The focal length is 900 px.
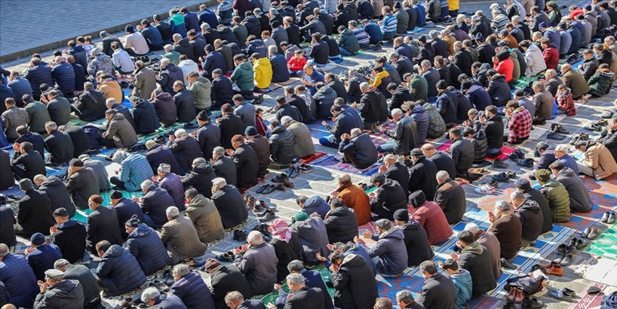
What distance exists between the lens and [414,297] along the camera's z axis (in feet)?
48.2

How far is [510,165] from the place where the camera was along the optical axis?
1988 centimetres

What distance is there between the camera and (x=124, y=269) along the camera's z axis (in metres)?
14.8

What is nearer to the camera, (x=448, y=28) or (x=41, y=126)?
(x=41, y=126)

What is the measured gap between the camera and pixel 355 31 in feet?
92.9

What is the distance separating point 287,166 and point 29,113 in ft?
21.1

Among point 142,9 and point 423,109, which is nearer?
point 423,109

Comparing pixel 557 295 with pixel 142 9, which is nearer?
pixel 557 295

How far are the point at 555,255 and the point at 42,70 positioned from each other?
1451 cm

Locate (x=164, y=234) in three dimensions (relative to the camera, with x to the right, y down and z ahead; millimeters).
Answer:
(-2542, 1413, 15828)

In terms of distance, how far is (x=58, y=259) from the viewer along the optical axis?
49.5 ft

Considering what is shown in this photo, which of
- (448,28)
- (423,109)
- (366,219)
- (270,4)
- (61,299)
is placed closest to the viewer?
(61,299)

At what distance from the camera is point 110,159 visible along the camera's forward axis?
2053 cm

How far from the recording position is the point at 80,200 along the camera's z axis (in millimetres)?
18109

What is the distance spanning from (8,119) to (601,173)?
13.4m

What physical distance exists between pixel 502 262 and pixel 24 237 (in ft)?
29.4

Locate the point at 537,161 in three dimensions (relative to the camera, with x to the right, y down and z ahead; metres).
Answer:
(5.02, 0.14, 19.73)

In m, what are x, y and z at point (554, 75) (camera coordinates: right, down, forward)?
(6.37, -2.05, 23.28)

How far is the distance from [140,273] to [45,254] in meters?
1.60

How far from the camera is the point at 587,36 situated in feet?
92.8

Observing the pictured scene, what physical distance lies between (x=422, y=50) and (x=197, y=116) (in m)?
8.45

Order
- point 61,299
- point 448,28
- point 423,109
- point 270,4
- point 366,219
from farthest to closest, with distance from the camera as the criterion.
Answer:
point 270,4 → point 448,28 → point 423,109 → point 366,219 → point 61,299

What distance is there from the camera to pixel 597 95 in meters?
24.0
